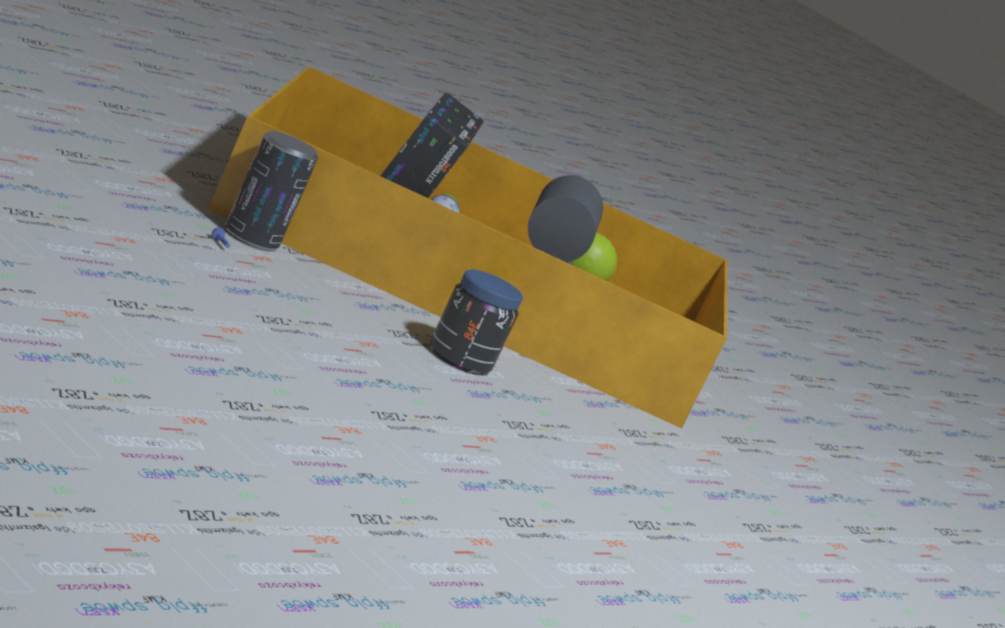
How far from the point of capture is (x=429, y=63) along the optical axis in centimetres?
409.5

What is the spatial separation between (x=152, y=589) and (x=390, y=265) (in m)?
1.00

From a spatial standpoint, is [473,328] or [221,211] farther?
[221,211]

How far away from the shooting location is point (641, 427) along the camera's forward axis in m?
2.65

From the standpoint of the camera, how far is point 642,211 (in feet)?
12.23

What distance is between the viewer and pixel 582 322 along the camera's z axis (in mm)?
2695

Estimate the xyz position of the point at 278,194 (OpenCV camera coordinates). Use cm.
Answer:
(-24.9, -13.3, 262.3)

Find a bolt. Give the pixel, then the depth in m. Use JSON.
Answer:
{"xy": [220, 236], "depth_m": 2.598}

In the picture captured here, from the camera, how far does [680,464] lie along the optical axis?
101.84 inches

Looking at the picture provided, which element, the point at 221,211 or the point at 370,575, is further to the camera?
the point at 221,211

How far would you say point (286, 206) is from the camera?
2.63m

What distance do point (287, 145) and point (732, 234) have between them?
139.5 cm

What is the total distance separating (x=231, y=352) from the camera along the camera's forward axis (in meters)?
2.29

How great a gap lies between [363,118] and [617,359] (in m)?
0.57

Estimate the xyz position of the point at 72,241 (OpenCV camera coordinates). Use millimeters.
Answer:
(-437, -74, 2395)

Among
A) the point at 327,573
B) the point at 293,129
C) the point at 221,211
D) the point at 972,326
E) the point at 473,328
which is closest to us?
the point at 327,573

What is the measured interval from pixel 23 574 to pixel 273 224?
1.01 metres

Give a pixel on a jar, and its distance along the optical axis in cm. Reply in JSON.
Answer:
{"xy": [476, 322], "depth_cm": 253.7}

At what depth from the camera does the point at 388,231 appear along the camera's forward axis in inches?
105.91
